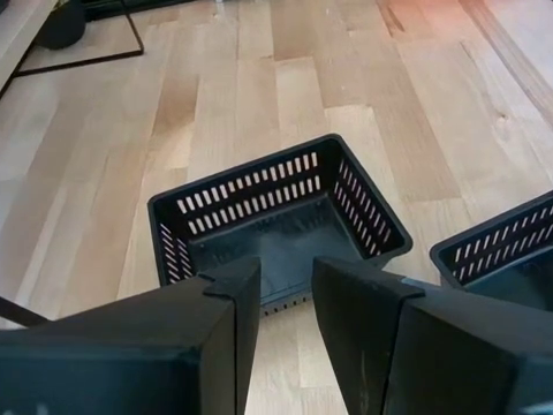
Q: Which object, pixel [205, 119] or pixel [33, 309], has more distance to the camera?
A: pixel [205, 119]
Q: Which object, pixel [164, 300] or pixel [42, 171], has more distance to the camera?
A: pixel [42, 171]
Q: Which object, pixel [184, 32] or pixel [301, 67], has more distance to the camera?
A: pixel [184, 32]
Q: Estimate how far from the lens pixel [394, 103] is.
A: 388 millimeters
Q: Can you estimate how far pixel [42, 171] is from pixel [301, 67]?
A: 317 millimeters
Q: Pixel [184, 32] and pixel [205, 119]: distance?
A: 207 millimeters
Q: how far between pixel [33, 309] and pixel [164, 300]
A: 303 millimeters
